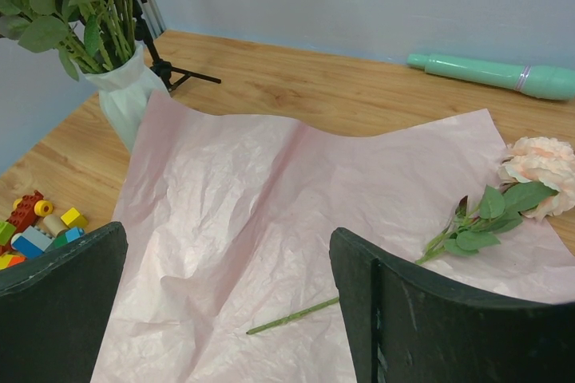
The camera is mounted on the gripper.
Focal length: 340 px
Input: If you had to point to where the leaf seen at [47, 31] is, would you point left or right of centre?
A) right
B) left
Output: B) left
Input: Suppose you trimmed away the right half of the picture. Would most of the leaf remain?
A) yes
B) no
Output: A) yes
